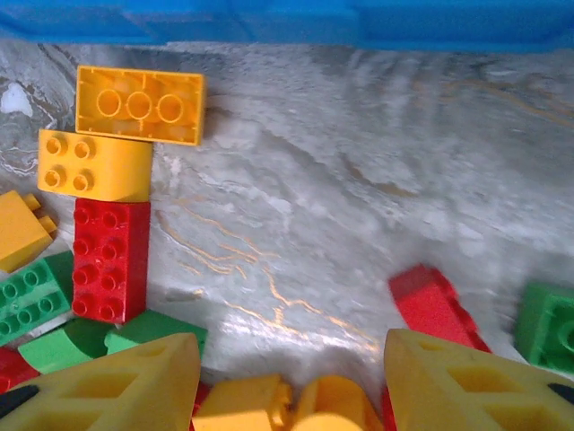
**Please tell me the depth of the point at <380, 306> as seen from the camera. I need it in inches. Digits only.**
6.9

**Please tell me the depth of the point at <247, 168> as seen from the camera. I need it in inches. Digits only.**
7.0

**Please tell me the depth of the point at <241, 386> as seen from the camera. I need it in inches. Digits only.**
7.3

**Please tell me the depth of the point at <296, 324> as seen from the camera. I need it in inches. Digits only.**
7.3

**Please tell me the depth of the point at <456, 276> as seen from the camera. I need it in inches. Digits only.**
6.6

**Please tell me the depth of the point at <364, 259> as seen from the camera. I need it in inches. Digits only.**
6.8

